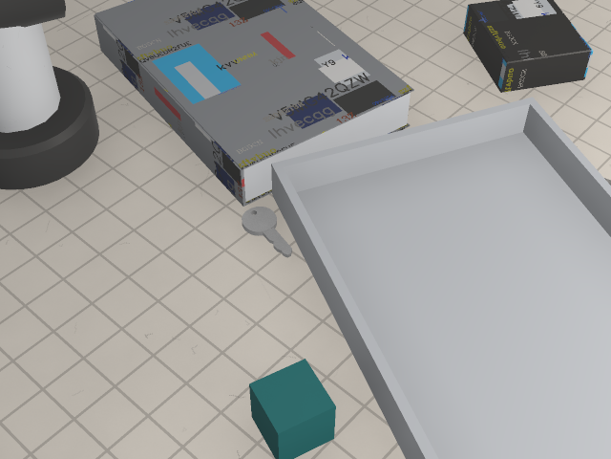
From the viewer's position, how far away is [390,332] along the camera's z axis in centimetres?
49.5

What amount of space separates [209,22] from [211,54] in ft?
0.134

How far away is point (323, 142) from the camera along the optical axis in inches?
22.75

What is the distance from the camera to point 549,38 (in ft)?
2.130

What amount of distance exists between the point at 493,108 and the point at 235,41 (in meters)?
0.193

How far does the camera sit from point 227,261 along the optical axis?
0.535 meters

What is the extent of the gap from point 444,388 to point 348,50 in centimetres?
27.3

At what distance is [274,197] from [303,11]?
172 mm

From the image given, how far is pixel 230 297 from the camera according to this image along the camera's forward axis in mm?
516

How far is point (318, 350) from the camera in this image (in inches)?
19.32

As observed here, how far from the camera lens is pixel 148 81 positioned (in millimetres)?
619

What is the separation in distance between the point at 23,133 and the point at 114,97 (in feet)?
0.319

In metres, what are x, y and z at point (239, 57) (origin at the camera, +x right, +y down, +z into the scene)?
(-0.047, -0.123, 0.622)

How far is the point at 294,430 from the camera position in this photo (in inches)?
16.73

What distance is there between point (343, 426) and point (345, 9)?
393 millimetres

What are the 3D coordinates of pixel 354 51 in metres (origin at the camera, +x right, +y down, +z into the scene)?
(0.036, -0.129, 0.628)

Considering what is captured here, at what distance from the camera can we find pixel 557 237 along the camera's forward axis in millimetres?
545

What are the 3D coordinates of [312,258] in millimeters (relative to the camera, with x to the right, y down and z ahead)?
(4, 17, 517)
